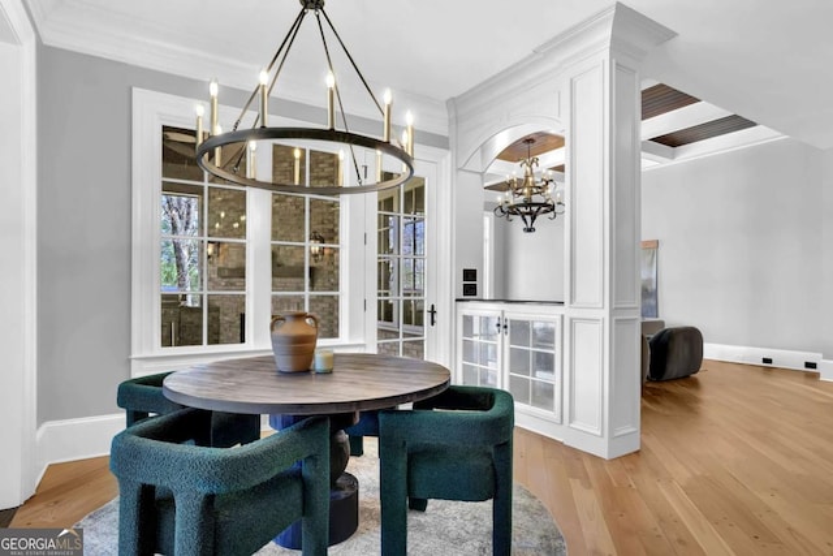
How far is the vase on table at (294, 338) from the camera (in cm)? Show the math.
Edge pixels: (294, 311), (294, 373)
Physical size ≈ 27.7 cm
Size in the image = 373 − 311 = 62 px
Focal length ≈ 470 px
Depth = focal length × physical size ÷ size in the image = 470 × 27.7 ÷ 62 = 210.0 cm
